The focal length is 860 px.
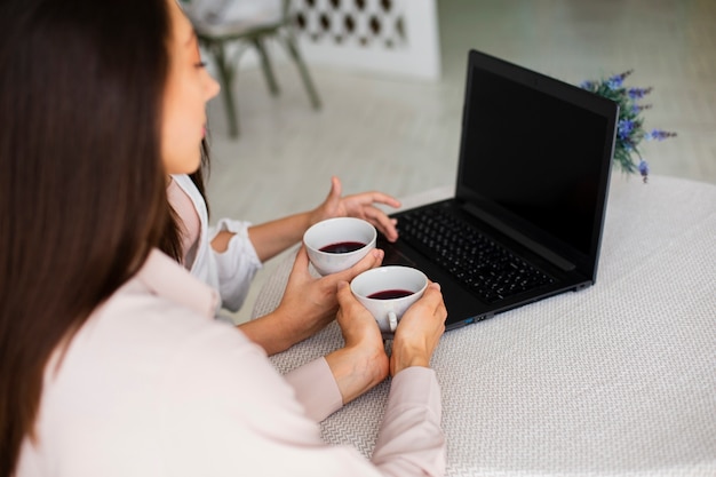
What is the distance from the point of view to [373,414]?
1038mm

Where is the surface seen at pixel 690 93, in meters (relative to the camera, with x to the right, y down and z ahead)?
(1.45, -0.63, 3.76)

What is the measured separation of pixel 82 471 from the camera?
78 centimetres

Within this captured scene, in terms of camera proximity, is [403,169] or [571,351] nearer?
[571,351]

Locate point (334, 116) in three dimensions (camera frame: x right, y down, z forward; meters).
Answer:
(-0.11, -0.57, 4.02)

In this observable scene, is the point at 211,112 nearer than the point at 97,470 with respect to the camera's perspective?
No

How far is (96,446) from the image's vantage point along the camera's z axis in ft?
2.51

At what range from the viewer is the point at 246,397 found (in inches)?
30.4

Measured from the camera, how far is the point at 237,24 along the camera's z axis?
12.3 ft

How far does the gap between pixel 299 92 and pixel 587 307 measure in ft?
11.1

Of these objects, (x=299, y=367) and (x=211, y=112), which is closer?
(x=299, y=367)

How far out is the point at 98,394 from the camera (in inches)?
29.5

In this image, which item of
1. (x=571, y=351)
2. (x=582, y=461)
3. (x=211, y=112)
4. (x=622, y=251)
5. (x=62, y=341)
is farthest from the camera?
(x=211, y=112)

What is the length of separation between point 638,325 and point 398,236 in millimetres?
444

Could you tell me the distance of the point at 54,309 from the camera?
0.76m

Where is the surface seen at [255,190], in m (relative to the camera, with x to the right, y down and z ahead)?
(-0.40, -0.19, 3.35)

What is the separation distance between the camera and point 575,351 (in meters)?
1.09

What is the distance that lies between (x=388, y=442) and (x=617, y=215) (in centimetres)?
68

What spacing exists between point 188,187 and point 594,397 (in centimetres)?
70

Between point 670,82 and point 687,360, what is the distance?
313cm

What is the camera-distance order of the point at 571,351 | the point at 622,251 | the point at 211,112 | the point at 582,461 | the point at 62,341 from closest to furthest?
the point at 62,341 < the point at 582,461 < the point at 571,351 < the point at 622,251 < the point at 211,112

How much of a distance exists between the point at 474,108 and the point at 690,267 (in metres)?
0.46

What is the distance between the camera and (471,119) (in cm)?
151
